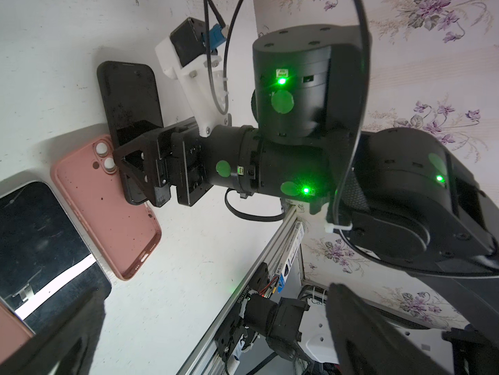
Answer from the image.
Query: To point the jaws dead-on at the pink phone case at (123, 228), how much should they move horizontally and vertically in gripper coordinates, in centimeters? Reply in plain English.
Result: Aligning the claw with the pink phone case at (123, 228) in the tool frame takes 12 centimeters left and 10 centimeters down.
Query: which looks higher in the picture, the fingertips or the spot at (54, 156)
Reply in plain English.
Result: In the picture, the spot at (54, 156) appears higher than the fingertips.
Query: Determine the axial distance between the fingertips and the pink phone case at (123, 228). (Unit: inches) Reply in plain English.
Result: In the gripper's forward direction, the gap from the tips to the pink phone case at (123, 228) measures 6 inches.
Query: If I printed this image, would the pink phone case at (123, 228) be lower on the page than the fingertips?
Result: No.
